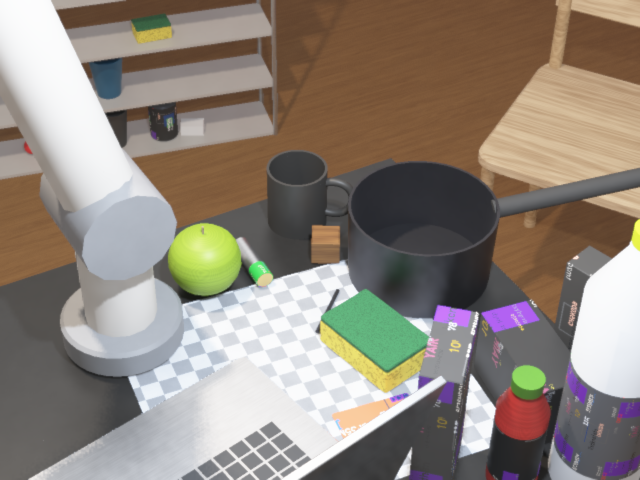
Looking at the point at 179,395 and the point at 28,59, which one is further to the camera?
the point at 179,395

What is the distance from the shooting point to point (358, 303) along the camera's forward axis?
129.8 cm

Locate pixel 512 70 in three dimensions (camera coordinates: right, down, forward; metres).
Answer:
(0.562, -0.495, 3.481)

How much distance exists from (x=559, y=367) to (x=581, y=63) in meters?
2.491

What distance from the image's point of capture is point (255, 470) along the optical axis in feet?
3.787

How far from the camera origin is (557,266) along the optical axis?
2.830 meters

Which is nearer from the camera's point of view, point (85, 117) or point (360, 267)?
point (85, 117)

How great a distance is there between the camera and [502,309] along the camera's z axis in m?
1.230

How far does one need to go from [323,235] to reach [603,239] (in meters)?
1.664

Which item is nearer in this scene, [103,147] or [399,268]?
[103,147]

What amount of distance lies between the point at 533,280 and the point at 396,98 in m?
0.808

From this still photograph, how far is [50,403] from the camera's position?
123.5 centimetres

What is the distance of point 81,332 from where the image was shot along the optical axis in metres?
1.263

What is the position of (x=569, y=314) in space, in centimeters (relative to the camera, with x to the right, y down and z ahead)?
(24.8, 7.4, 118.3)

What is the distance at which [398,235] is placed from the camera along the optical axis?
143.7 centimetres

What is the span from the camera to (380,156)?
3155mm

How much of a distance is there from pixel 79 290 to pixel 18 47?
1.265 feet
